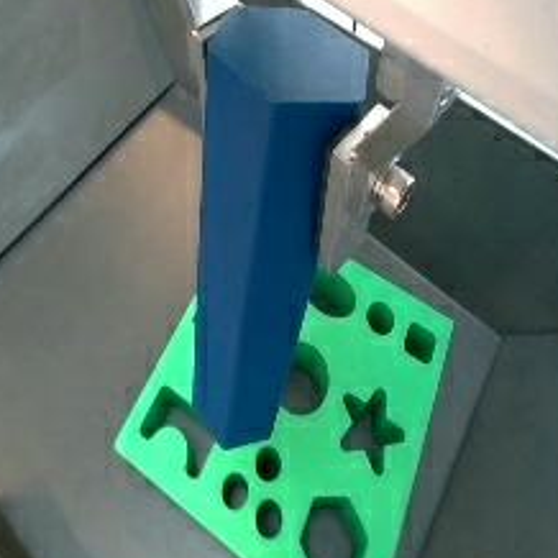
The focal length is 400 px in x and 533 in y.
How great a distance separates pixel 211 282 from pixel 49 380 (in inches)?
12.84

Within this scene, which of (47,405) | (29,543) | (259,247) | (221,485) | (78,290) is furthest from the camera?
(78,290)

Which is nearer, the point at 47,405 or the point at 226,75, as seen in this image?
the point at 226,75

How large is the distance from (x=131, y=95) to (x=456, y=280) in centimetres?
44.9

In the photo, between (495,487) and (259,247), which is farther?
(495,487)

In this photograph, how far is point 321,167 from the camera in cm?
13.0

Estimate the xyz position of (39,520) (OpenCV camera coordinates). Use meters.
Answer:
(-0.218, 0.166, 0.357)

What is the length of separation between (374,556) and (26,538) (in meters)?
0.303

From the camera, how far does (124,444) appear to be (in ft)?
1.105

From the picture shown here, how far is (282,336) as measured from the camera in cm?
17.9

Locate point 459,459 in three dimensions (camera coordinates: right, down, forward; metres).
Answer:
(0.171, 0.128, 0.387)

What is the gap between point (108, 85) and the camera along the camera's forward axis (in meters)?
0.517

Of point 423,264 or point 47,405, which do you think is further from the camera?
point 423,264

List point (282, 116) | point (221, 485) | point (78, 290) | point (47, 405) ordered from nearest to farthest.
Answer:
point (282, 116)
point (221, 485)
point (47, 405)
point (78, 290)

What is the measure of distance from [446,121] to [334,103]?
310 mm

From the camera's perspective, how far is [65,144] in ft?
1.601

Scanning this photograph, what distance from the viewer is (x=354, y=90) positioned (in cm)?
12.3

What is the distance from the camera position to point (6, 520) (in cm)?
35.3

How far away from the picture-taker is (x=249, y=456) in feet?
1.107

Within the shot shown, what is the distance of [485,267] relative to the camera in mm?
420

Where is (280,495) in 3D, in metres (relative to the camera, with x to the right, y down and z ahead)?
(0.001, 0.132, 0.328)

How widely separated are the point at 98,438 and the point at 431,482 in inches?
12.61

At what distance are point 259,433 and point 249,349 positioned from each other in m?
0.067
